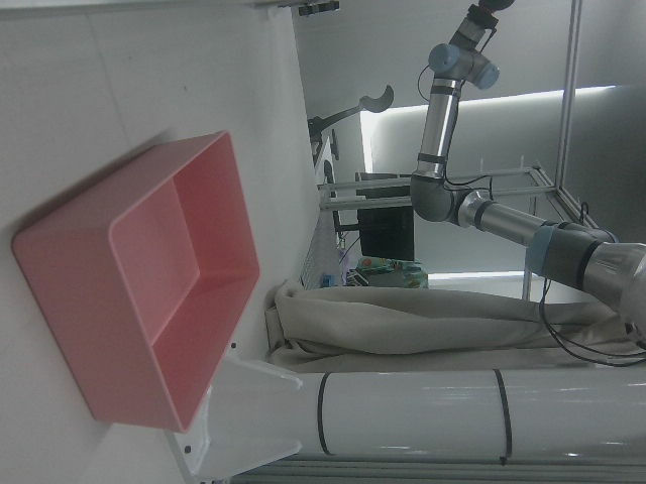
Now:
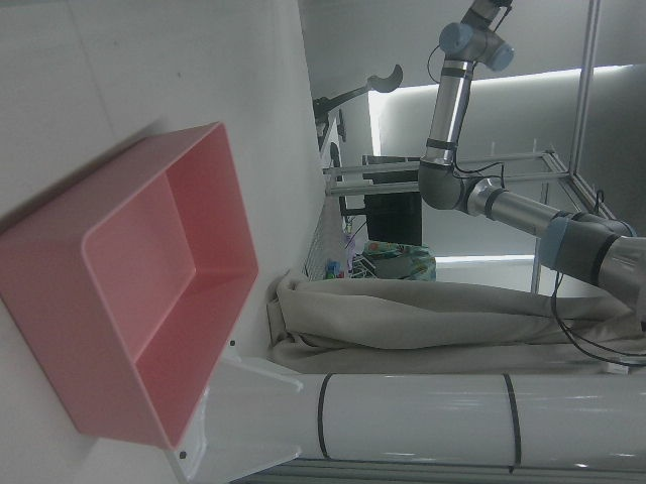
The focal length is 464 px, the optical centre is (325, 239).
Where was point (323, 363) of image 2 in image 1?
[321, 367]
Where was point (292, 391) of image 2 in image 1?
[292, 388]
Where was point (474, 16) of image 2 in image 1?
[461, 38]
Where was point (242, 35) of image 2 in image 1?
[242, 54]
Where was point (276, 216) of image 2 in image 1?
[273, 226]
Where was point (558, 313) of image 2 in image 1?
[546, 318]
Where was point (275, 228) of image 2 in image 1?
[272, 238]
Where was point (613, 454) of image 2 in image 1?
[599, 442]
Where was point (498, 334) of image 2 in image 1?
[489, 338]
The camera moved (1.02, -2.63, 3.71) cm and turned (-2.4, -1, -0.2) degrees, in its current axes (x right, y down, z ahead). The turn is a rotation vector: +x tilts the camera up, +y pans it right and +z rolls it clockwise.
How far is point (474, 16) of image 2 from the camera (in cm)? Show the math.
Match in image 1: (461, 38)
Lens distortion: small
Without the rotation = (461, 38) rotated by (2.4, 1, 0.2) degrees = (473, 14)
Shift in y = 14 - 16 = -2 px, too small to triangulate
Depth ≈ 118.7 cm
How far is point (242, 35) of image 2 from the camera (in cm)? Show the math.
Match in image 1: (242, 54)
Lens distortion: small
Without the rotation = (242, 54) rotated by (2.4, 1, 0.2) degrees = (250, 31)
Shift in x = 250 - 242 = 8 px, too small to triangulate
Depth ≈ 100.1 cm
